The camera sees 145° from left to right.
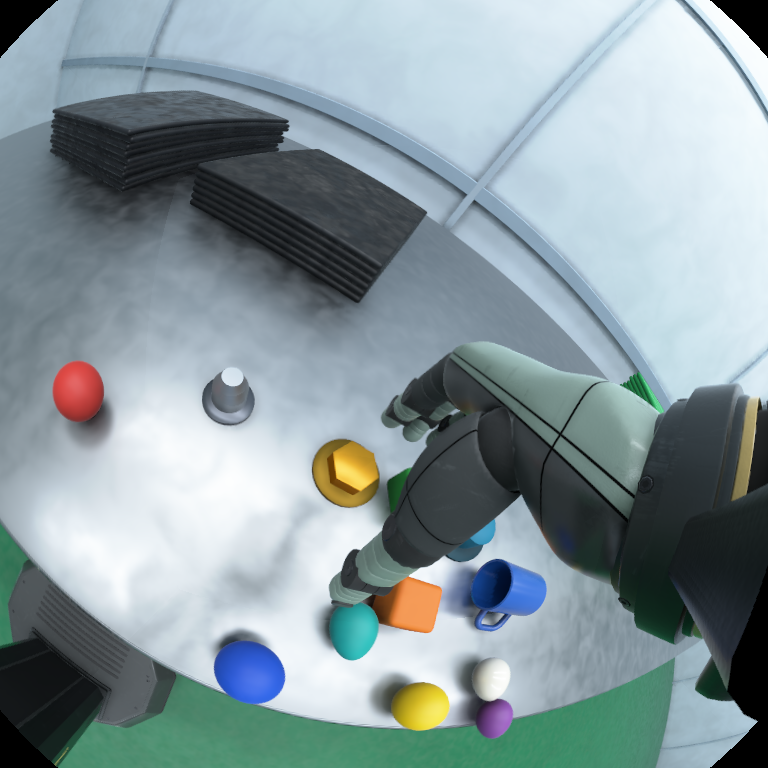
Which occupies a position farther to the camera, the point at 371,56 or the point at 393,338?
the point at 371,56

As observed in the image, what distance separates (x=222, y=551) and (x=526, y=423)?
1.046ft

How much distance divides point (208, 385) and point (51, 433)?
0.22 m

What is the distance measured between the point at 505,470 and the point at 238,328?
437mm

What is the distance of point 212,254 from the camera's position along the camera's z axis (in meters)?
0.47

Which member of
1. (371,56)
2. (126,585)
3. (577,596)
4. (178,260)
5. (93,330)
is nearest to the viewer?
(126,585)

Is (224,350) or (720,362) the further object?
(720,362)

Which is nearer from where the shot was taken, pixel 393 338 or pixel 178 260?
pixel 178 260

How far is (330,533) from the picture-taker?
328 mm

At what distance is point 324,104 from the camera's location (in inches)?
39.77

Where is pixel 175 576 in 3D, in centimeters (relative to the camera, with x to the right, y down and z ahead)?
(-20.9, 19.3, 21.1)

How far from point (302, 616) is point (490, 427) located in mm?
313

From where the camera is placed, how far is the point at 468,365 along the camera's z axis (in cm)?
12.4

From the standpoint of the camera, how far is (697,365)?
1.29 meters

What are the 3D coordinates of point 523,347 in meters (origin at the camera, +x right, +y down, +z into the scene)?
(0.474, -0.124, 0.954)

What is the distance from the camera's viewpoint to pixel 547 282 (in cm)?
138.8

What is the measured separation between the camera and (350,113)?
1030mm

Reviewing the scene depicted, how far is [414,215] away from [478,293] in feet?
1.17

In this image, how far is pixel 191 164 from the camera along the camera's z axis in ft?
1.86

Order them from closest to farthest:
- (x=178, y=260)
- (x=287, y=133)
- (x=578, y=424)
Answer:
1. (x=578, y=424)
2. (x=178, y=260)
3. (x=287, y=133)

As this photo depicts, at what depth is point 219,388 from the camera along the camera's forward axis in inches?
12.14

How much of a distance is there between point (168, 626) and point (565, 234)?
5.877ft

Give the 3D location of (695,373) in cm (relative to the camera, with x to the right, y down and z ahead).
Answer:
(218.6, -7.4, 132.5)
